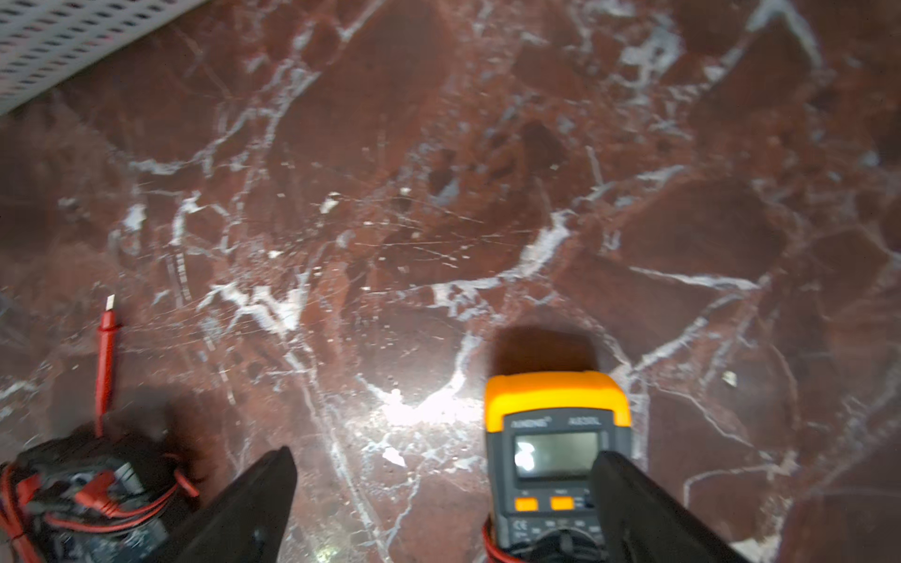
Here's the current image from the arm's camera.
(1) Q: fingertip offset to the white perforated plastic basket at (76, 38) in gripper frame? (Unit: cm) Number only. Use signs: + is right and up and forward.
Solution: [-21.5, 12.5, 16.1]
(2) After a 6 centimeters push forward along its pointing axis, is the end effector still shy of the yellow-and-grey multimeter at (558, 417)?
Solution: nope
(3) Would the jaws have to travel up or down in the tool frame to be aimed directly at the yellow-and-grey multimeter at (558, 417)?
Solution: down
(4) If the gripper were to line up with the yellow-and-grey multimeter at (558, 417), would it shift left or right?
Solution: right
